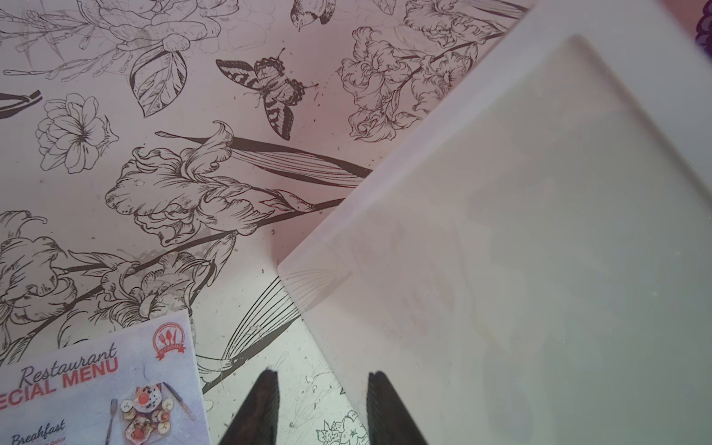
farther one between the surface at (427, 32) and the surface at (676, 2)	The surface at (676, 2).
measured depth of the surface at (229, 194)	23.9cm.
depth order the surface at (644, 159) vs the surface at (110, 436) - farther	The surface at (110, 436).
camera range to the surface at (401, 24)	34.6cm.
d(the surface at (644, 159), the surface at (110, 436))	28.0cm.
